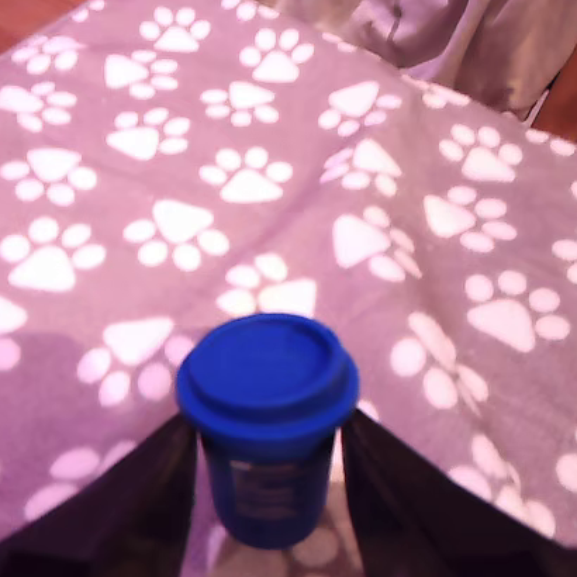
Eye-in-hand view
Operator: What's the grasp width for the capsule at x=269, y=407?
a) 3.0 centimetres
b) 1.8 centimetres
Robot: a)
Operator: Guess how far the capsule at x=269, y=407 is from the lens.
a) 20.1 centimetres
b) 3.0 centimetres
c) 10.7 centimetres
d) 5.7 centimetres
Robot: c)
